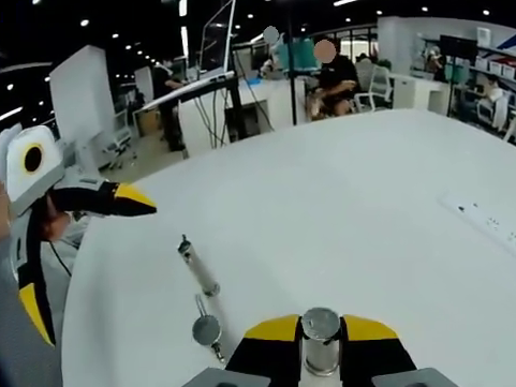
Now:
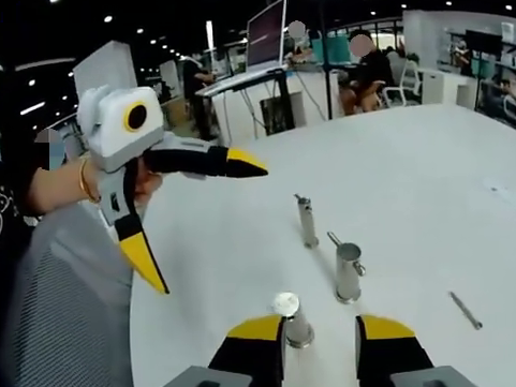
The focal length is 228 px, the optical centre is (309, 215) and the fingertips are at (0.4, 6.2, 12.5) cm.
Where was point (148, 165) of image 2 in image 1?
[55, 204]
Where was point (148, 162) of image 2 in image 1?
[54, 201]
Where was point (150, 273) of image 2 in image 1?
[39, 324]
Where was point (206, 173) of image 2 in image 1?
[100, 211]
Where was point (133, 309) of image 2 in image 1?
[64, 346]
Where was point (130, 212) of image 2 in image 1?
[28, 260]
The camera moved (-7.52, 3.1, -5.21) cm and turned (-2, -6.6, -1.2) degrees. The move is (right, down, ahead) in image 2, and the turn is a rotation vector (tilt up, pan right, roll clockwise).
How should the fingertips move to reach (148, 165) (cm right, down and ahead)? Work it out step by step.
Match in image 1: (55, 204)
Lens distortion: too large to triangulate
Depth ≈ 19.6 cm
Right of the camera ≈ -17.3 cm
Down from the camera ≈ -5.4 cm
Offset = (right, down, depth) - fingertips = (-17.3, -5.4, 19.6) - (0.4, 6.2, 12.5) = (-17.7, -11.6, 7.1) cm
Between the fingers? no
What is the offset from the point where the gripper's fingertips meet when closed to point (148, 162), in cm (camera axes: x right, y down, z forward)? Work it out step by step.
Match in image 1: (54, 201)
Lens distortion: too large to triangulate
Depth ≈ 19.3 cm
Right of the camera ≈ -17.0 cm
Down from the camera ≈ -5.7 cm
Offset = (right, down, depth) - fingertips = (-17.0, -5.7, 19.3) - (0.4, 6.2, 12.5) = (-17.4, -11.9, 6.8) cm
Between the fingers? no
